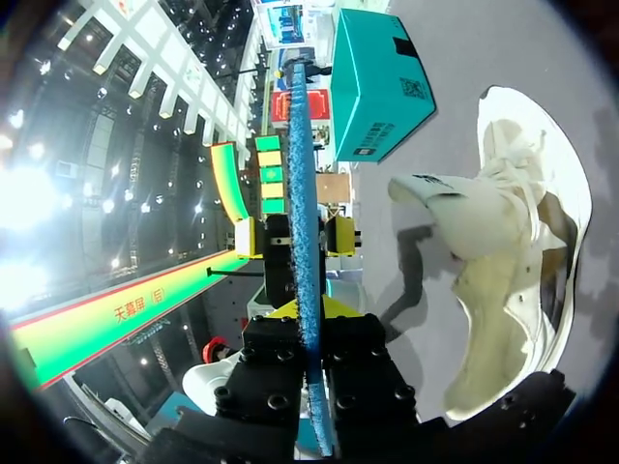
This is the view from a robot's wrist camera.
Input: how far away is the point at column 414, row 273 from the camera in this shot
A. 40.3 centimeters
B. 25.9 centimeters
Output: A
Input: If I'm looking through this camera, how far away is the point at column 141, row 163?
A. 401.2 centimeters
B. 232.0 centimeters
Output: A
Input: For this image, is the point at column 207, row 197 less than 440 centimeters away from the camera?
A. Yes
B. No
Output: B
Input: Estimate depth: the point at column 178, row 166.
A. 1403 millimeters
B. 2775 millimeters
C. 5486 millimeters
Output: C
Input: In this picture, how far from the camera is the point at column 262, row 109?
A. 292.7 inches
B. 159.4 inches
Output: A
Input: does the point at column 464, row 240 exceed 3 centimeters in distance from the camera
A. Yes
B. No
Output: A
